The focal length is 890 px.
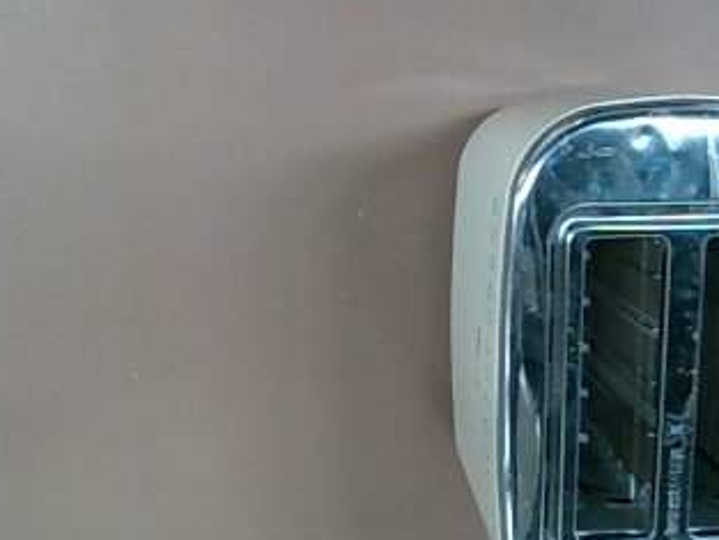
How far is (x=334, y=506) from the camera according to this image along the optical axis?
587mm

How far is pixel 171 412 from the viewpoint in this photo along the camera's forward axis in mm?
571

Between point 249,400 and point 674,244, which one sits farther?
point 249,400

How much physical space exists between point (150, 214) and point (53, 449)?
16.7cm

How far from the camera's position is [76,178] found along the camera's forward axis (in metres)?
0.540

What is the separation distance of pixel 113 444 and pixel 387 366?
0.184m

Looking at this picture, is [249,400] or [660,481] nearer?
[660,481]

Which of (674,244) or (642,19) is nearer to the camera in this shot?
(674,244)

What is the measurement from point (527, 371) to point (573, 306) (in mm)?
34

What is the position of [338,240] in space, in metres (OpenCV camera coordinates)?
(-0.013, -0.019, 0.554)

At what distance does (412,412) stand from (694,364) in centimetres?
22.4

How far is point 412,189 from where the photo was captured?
0.549 metres

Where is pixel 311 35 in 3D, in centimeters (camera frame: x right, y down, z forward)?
(-2.9, -14.0, 52.9)

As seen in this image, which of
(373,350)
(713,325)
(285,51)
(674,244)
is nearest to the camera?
(674,244)

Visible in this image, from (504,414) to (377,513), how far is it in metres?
0.223

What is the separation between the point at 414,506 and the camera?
589 mm

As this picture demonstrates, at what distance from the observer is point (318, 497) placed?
1.922ft

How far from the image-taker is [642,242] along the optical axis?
40.2 centimetres

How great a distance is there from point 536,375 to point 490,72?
22.4 cm

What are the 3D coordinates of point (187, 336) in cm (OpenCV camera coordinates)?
(-10.9, 4.2, 56.2)

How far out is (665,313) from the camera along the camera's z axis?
1.270 feet

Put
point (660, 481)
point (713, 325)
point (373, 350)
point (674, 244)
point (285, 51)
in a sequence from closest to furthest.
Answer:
1. point (674, 244)
2. point (660, 481)
3. point (713, 325)
4. point (285, 51)
5. point (373, 350)

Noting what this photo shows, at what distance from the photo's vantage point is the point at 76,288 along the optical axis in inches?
21.77
